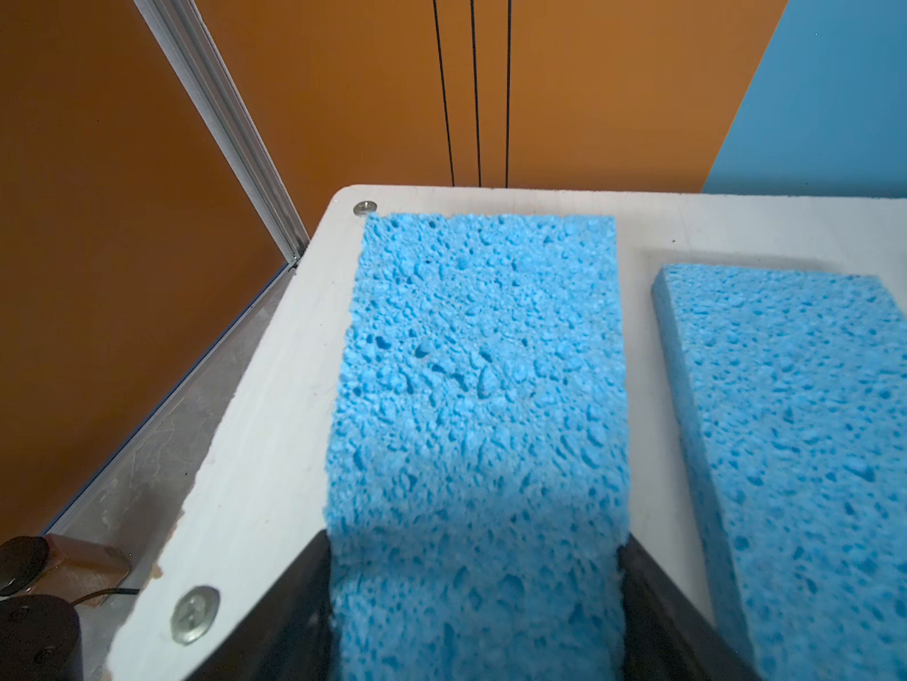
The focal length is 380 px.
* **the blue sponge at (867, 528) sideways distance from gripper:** 9.6 cm right
